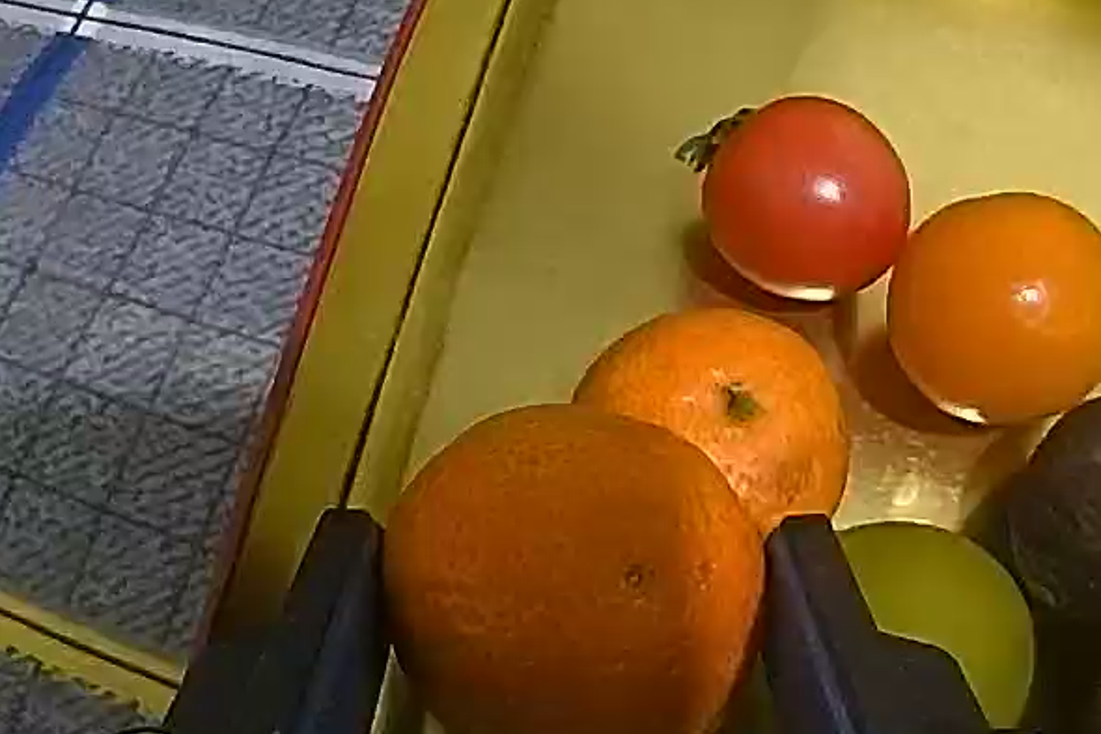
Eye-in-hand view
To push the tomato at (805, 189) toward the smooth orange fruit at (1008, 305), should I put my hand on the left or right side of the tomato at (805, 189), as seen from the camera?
left
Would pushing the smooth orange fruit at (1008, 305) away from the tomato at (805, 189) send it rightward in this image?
yes
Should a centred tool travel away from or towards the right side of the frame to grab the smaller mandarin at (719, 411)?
towards
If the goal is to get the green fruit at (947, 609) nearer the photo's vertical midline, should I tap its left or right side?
right
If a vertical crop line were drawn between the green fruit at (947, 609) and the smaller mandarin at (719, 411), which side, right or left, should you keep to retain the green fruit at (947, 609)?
right
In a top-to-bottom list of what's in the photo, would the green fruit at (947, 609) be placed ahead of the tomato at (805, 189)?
no
